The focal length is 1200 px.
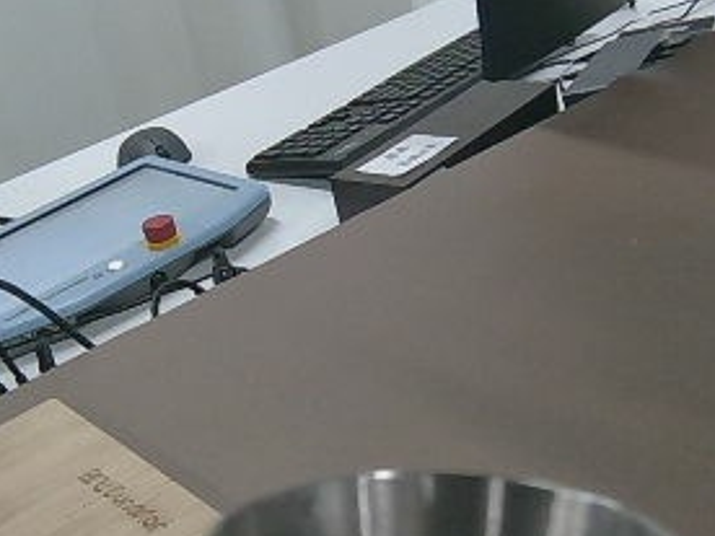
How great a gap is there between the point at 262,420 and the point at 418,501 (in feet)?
1.537

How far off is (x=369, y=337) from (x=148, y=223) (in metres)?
0.422

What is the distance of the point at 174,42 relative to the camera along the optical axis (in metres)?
2.869

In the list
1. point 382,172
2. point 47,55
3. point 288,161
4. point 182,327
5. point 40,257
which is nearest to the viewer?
point 182,327

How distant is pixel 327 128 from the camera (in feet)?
4.095

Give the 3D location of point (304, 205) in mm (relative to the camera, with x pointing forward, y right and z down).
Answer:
(1116, -49, -57)

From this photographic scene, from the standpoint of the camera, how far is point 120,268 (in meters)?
1.003

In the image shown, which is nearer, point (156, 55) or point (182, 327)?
point (182, 327)

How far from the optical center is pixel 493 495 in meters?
0.138

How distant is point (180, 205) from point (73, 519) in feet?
1.997

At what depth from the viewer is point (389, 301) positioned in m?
0.691

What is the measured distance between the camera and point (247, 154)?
128.5cm

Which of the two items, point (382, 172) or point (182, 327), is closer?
point (182, 327)

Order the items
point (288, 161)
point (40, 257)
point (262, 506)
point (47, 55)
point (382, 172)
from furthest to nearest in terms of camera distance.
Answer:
point (47, 55), point (288, 161), point (40, 257), point (382, 172), point (262, 506)

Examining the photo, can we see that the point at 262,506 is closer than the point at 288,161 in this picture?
Yes

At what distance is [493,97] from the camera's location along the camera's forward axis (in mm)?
1091

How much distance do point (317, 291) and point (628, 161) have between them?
0.765 feet

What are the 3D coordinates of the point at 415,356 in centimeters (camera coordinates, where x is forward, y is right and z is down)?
(63.0, 3.0, 4.6)

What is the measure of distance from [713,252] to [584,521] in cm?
56.3

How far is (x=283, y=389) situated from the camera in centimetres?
62.6

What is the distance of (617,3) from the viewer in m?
1.023

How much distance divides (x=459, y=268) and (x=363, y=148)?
454 millimetres

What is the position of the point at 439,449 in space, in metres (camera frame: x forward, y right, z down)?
(0.551, 0.037, 0.083)
